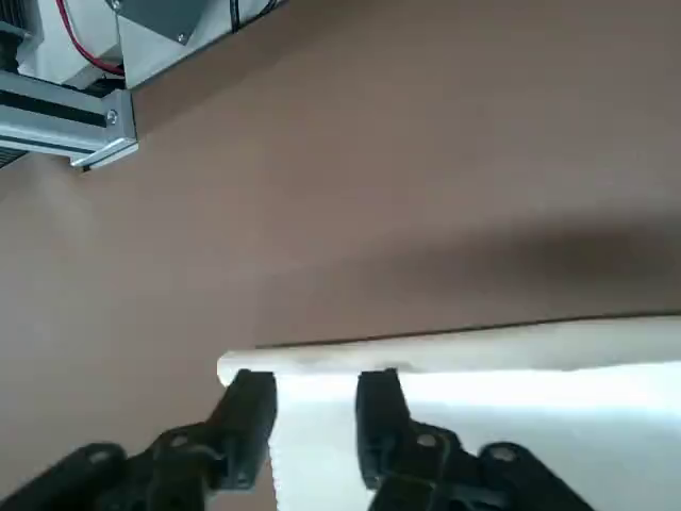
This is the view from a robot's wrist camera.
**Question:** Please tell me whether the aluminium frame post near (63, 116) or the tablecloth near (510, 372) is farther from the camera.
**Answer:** The aluminium frame post sits farther back.

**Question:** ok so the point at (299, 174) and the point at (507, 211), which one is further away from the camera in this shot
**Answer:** The point at (299, 174) is farther.

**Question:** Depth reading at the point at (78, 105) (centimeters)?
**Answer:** Its depth is about 30.9 centimetres.

